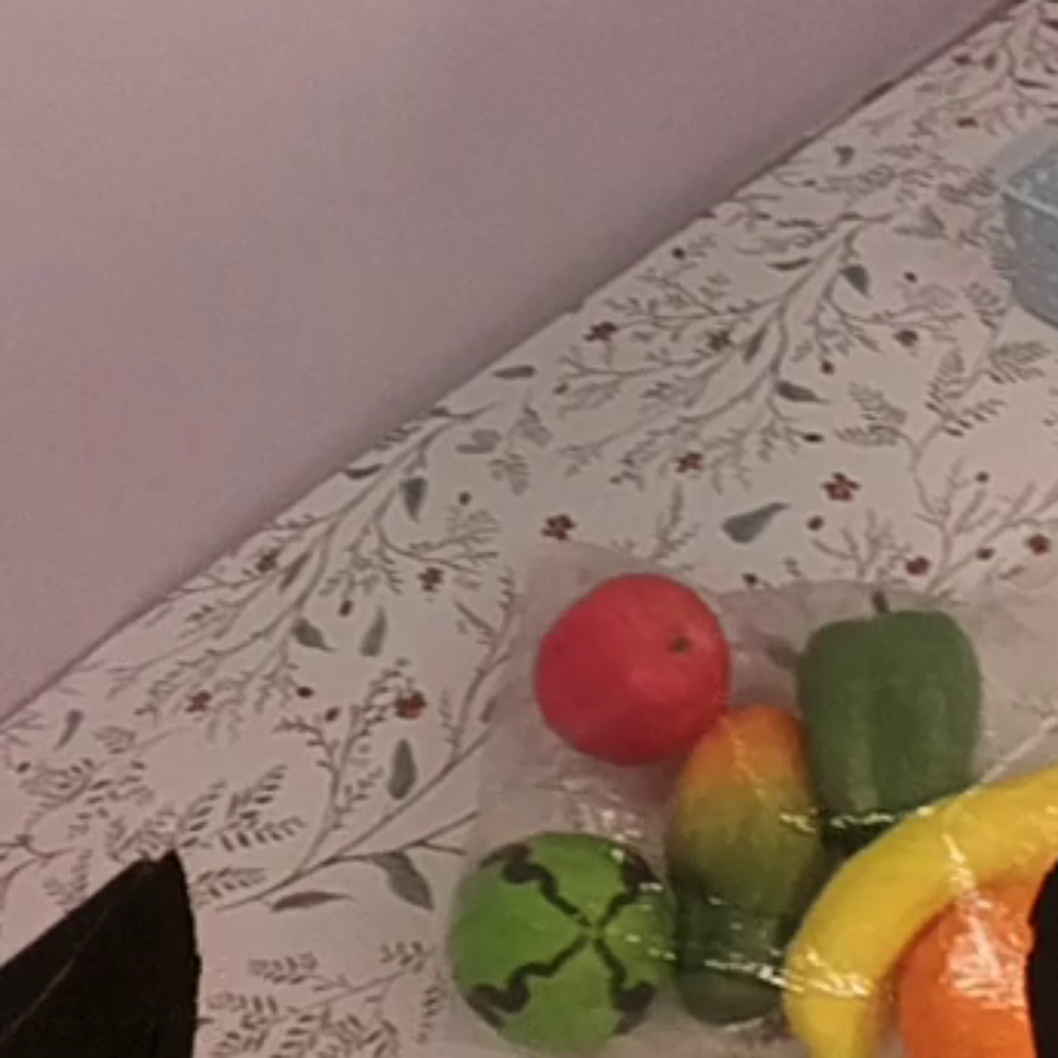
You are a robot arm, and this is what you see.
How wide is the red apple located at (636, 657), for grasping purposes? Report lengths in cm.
7.2

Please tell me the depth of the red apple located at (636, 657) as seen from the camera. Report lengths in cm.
37.1

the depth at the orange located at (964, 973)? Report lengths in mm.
263

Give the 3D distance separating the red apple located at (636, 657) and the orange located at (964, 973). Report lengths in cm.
16.2

